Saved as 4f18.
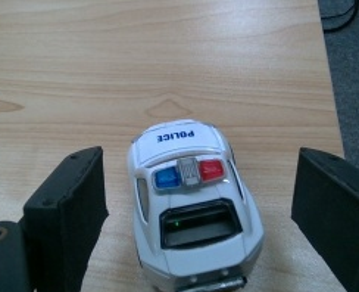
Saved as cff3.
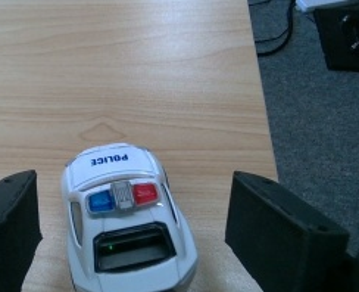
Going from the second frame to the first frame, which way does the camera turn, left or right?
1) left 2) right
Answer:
1
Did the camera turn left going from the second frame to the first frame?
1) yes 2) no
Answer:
1
